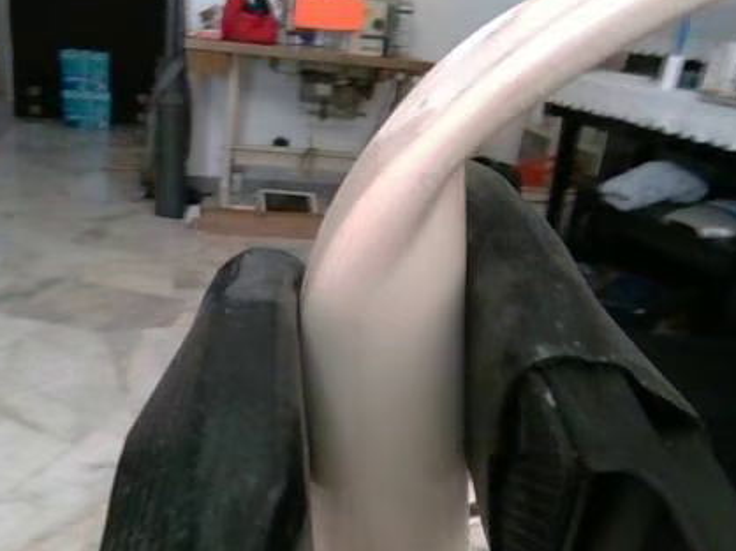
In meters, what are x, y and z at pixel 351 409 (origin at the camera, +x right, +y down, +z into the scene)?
(-0.002, 0.015, 0.079)

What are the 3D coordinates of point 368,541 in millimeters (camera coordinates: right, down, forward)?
(0, 31, 84)

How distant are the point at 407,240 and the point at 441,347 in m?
0.012

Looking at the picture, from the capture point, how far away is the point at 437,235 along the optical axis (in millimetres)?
74

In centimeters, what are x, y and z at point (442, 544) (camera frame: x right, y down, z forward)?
(0.9, 3.3, 8.8)

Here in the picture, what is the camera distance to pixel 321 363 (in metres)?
0.079

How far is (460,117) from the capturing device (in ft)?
0.226

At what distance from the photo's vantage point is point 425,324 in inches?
2.95

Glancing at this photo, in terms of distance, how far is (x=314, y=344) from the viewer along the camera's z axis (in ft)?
0.257

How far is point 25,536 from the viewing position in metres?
1.067

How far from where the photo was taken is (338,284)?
7.3cm

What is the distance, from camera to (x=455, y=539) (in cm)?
9.5

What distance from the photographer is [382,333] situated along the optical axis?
0.074m
